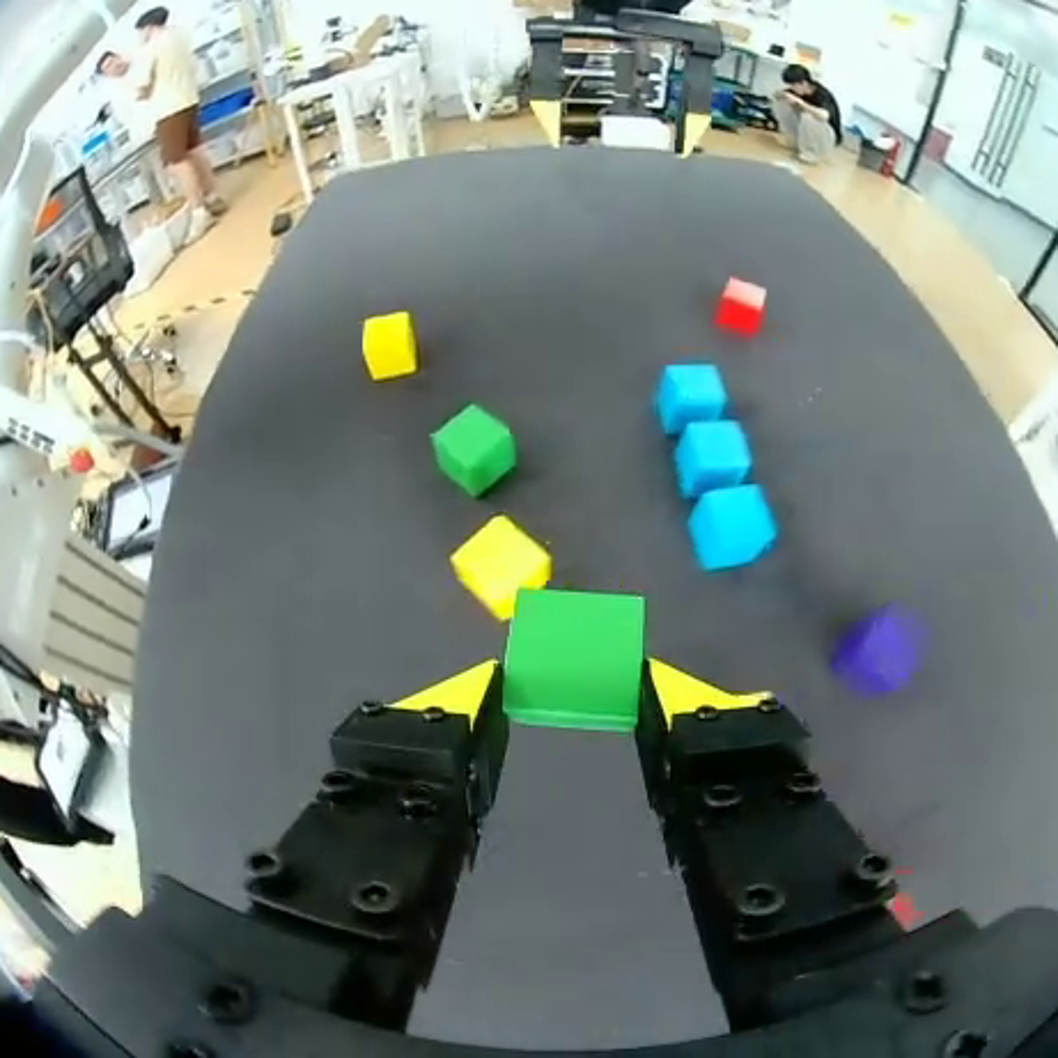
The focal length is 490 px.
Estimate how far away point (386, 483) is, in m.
0.26
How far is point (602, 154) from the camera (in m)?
0.53
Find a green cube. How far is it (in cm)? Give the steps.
Location: (574, 655)
Endpoints: (506, 655), (643, 665)
Apparent size = sqrt((643 - 506)**2 + (665 - 655)**2) = 137 px
Physical size ~ 3.0 cm
Distance = focal length * physical size / apparent size = 490 * 3.0 / 137 = 10.7 cm
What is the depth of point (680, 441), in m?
0.26
